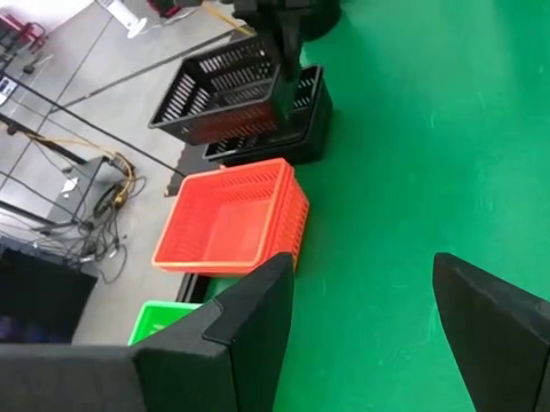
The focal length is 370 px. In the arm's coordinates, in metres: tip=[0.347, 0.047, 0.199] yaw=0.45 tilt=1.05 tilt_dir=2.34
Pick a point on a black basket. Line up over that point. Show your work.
Black basket: pixel (219, 97)
Going straight down, the gripper lands at: (484, 386)
Gap right in the image ≈ -0.237 m
Gap up in the image ≈ 0.349 m
Image right, in the arm's axes = (cos(yaw), sin(yaw)) = (cos(0.45), sin(0.45)) = (0.900, 0.435)
Image up, in the arm's axes = (-sin(yaw), cos(yaw)) = (-0.435, 0.900)
Move = gap right * image right + gap up * image up = -0.237 * (0.900, 0.435) + 0.349 * (-0.435, 0.900) = (-0.365, 0.211) m
Target = tip + move = (0.347, 0.047) + (-0.365, 0.211) = (-0.018, 0.258) m
Distance to move = sqrt((-0.365)^2 + 0.211^2) = 0.422 m
Lined up before the move (within 0.02 m)? 0.422 >= 0.02, so no
